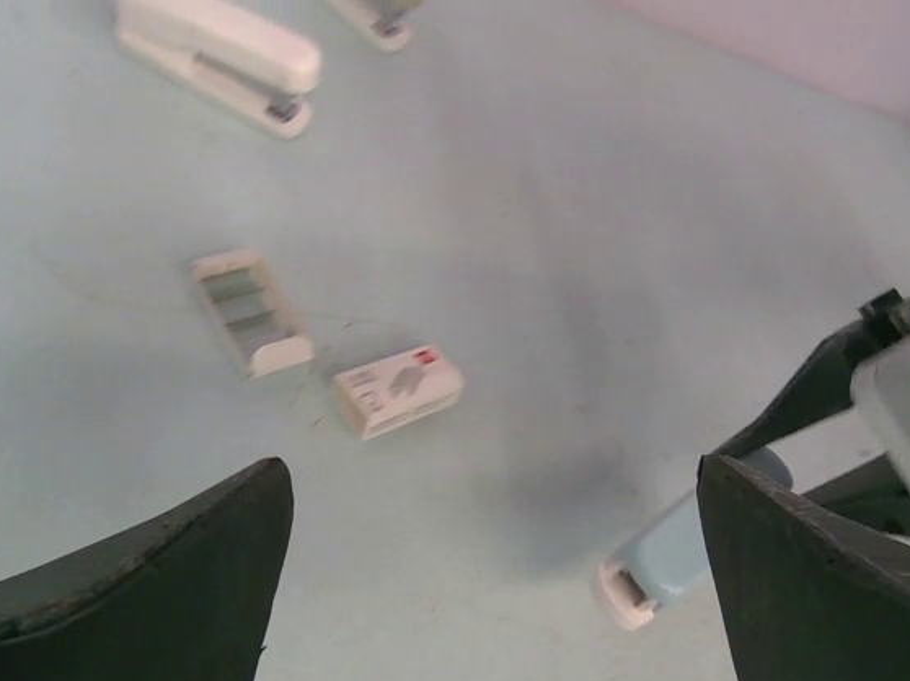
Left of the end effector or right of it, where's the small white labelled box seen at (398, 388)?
Left.
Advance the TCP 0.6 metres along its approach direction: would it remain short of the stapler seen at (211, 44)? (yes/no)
no
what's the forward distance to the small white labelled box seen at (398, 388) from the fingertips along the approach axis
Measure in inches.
4.9 inches more.
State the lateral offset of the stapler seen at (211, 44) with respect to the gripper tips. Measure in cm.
My estimate is 14.5 centimetres to the left.
